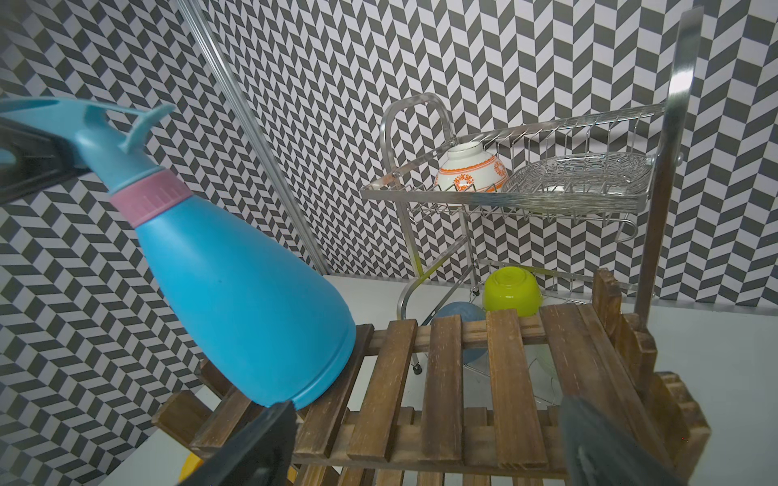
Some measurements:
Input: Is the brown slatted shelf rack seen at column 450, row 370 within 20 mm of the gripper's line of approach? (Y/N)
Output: N
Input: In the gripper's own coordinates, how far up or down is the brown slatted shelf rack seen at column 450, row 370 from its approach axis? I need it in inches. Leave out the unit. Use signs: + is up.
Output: -2.2
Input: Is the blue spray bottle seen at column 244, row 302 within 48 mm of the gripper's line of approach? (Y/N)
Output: N
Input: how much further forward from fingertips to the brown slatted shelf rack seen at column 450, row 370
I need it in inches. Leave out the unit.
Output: 2.5
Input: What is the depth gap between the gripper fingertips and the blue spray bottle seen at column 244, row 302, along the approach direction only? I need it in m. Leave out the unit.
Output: 0.069
